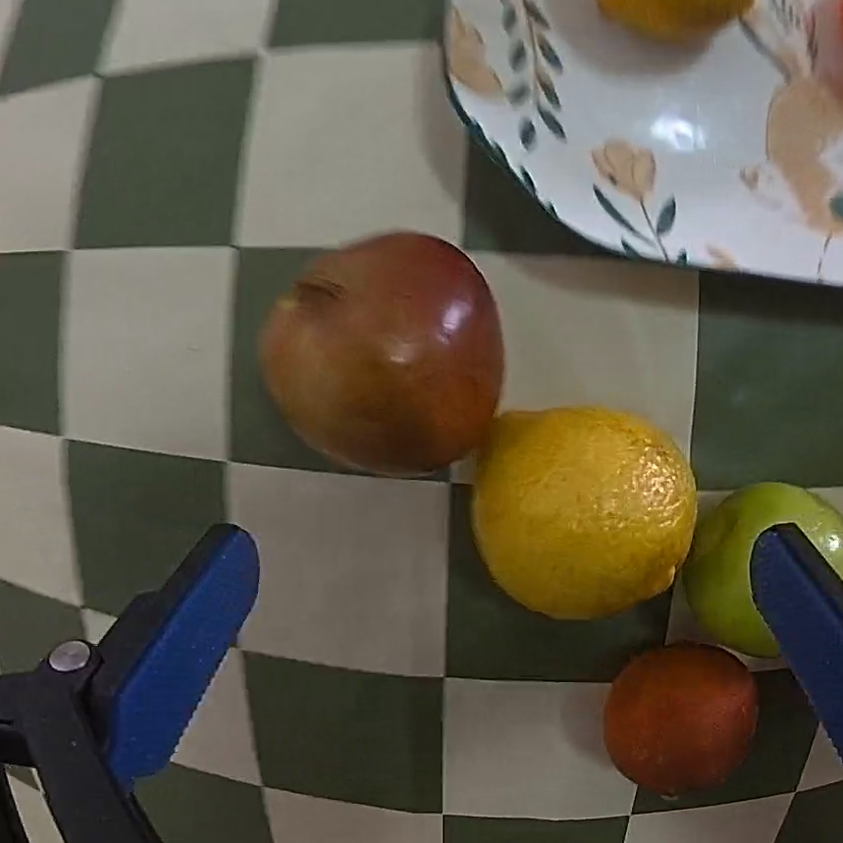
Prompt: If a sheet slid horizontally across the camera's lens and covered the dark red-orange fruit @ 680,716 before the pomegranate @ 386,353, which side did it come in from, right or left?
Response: right

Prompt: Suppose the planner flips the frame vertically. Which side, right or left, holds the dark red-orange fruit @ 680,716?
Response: right

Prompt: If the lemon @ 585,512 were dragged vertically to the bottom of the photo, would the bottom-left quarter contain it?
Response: no

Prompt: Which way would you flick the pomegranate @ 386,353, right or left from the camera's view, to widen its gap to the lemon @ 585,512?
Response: left

